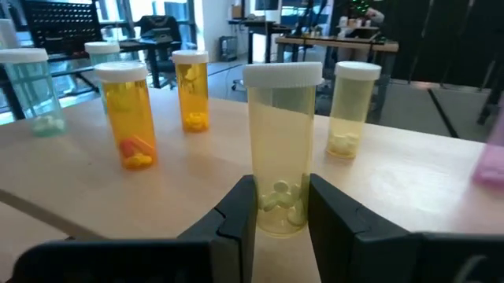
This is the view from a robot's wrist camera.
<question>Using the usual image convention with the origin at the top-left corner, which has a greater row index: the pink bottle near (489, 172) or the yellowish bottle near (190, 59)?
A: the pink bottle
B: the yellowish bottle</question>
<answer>A</answer>
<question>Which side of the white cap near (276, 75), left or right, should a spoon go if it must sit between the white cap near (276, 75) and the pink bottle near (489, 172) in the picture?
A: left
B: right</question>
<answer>B</answer>
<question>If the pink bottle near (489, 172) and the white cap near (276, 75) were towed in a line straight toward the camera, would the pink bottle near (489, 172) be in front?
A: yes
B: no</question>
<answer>B</answer>
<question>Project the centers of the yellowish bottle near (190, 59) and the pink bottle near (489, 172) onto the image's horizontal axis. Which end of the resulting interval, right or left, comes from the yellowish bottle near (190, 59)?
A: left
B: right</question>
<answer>A</answer>
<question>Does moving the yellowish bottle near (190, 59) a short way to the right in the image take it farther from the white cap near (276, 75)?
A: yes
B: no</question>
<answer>B</answer>
